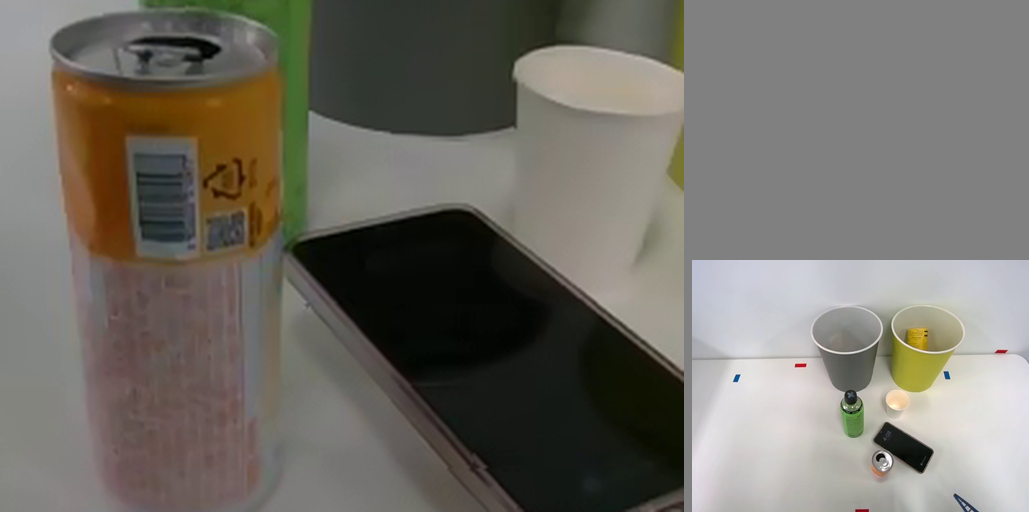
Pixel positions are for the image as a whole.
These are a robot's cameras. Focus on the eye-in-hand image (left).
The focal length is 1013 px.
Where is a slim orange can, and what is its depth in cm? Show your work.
Pixel: (168, 264)
Endpoints: (73, 271), (281, 271)
Span in pixels = 281 - 73 = 208 px
True span: about 5.0 cm
Depth = focal length * true span / span in pixels = 1013 * 5.0 / 208 = 24.4 cm
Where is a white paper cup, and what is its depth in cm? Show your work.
Pixel: (597, 161)
Endpoints: (515, 140), (662, 193)
Span in pixels = sqrt((662 - 515)^2 + (193 - 140)^2) = 156 px
True span: about 6.3 cm
Depth = focal length * true span / span in pixels = 1013 * 6.3 / 156 = 40.9 cm
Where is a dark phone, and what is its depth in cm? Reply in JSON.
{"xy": [515, 369], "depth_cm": 29.8}
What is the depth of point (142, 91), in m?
0.21
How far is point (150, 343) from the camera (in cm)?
24.5
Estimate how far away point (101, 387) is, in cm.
25.8
